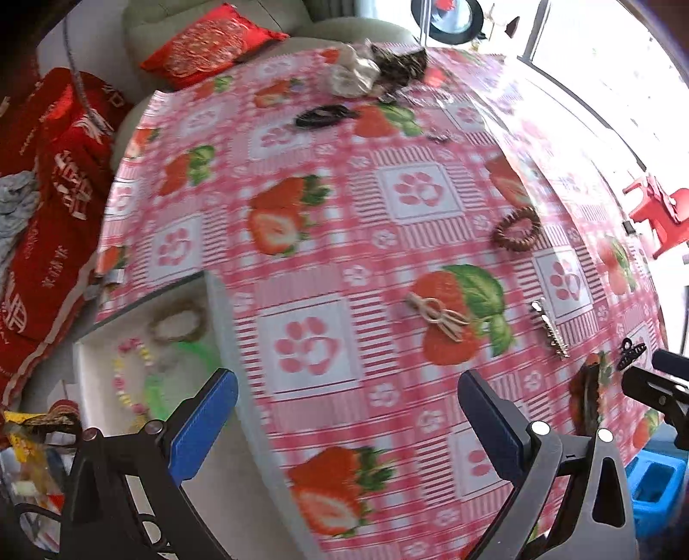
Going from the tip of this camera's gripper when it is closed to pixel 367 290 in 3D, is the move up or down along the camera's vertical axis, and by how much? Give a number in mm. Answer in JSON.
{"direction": "up", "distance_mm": 38}

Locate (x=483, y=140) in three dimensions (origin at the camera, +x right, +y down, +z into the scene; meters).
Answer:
(0.170, -0.191, 0.258)

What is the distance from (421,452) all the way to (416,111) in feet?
1.228

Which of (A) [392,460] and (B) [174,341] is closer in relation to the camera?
(A) [392,460]

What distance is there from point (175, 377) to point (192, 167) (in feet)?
0.821

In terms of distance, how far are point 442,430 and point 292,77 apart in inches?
20.12

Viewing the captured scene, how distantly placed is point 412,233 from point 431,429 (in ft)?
0.530

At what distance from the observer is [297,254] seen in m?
0.221

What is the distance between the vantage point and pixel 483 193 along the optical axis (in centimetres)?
23.3

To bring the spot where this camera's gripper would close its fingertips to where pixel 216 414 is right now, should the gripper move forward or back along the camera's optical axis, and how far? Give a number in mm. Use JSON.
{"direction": "back", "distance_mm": 42}

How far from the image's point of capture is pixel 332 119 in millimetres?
265

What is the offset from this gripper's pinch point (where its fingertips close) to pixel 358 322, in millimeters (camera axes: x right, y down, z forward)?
(9, -13, 71)

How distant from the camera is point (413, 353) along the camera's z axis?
0.192 metres

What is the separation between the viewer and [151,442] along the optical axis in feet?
0.180

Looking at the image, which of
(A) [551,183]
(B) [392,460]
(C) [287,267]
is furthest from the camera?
(A) [551,183]

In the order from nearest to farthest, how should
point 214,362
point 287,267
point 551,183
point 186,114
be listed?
point 214,362
point 287,267
point 551,183
point 186,114

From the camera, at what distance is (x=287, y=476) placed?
167mm

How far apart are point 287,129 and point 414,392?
1.029 feet

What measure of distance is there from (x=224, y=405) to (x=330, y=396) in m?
0.101

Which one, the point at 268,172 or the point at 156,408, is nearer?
the point at 156,408

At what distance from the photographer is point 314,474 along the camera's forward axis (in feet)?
0.550

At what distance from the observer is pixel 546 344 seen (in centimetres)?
18.5

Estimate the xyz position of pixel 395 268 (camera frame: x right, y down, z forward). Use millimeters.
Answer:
(39, -21, 213)

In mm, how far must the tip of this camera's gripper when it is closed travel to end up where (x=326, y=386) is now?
68

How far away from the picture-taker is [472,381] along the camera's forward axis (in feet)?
0.314

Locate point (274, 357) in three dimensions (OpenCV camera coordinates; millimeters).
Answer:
(-56, 49, 196)
